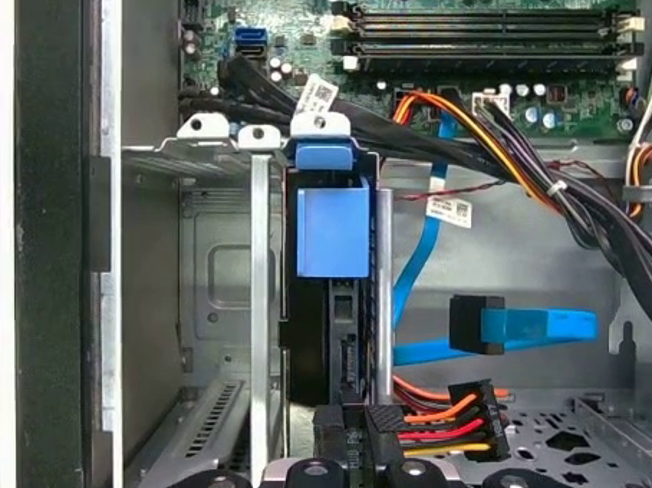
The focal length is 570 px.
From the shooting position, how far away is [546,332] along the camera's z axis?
0.162m

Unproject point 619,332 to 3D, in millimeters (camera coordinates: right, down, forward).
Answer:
(138, 42, 271)

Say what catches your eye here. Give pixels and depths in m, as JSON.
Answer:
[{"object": "disk", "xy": [332, 233], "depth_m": 0.168}, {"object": "drive cage", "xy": [219, 155], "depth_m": 0.184}]

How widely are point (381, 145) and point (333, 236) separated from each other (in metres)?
0.092

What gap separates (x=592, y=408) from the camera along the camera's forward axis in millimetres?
323

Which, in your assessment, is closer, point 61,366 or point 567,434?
point 61,366

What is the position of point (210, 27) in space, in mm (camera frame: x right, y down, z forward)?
(-63, -117, 302)

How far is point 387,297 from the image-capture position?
18.1cm

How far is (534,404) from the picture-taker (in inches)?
12.92

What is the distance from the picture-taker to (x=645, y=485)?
0.774 ft

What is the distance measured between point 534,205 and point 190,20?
0.218m

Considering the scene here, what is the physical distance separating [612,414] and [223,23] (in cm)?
30.4

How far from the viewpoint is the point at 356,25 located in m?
0.293

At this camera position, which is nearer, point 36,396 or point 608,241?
point 36,396

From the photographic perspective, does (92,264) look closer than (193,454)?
Yes

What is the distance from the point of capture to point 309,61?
0.994 ft

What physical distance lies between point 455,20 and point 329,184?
176 mm

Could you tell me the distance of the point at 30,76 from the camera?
148mm
